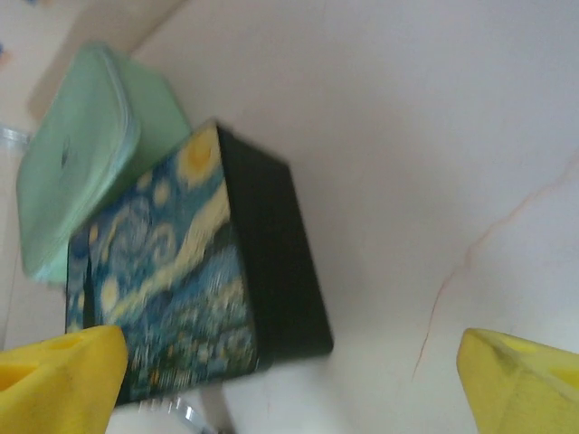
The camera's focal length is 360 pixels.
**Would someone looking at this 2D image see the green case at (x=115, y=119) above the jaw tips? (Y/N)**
Y

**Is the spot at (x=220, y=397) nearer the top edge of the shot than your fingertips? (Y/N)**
N

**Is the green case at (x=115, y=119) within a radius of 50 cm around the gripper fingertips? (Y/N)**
Y

